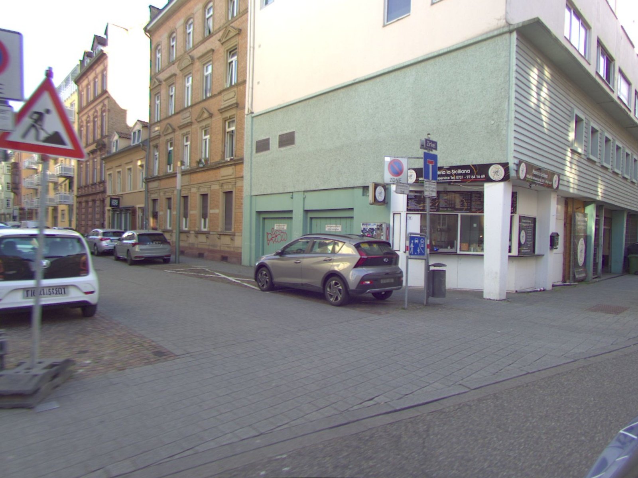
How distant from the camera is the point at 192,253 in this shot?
2113 cm

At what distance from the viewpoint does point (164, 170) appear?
79.1 feet

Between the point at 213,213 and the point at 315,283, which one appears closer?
the point at 315,283

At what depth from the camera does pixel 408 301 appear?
356 inches

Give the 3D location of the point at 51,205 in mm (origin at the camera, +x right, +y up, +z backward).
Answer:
(-32736, 3918, -47868)

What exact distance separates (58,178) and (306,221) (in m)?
43.3

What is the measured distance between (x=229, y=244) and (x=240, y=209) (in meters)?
1.83

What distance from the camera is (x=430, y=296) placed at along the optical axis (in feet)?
32.0

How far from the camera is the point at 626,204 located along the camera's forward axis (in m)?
17.9

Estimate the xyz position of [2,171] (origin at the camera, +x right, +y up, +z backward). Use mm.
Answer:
(-62991, 13026, -77731)

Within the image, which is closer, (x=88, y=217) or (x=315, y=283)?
(x=315, y=283)

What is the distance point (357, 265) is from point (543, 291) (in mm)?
6442

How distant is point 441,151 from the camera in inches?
423

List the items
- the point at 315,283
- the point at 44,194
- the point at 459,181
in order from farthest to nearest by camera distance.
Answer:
the point at 44,194, the point at 459,181, the point at 315,283

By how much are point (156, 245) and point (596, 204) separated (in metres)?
17.7

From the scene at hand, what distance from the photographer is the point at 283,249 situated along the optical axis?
9900 mm

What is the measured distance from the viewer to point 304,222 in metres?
14.9

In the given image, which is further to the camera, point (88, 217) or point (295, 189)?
point (88, 217)

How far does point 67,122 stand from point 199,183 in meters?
17.5

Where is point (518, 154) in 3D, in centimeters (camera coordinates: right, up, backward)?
(480, 195, -955)

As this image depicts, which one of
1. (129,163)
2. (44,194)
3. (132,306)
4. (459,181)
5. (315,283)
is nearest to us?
(132,306)

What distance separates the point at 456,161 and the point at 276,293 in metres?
5.70

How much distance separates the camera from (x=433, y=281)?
8.84 metres
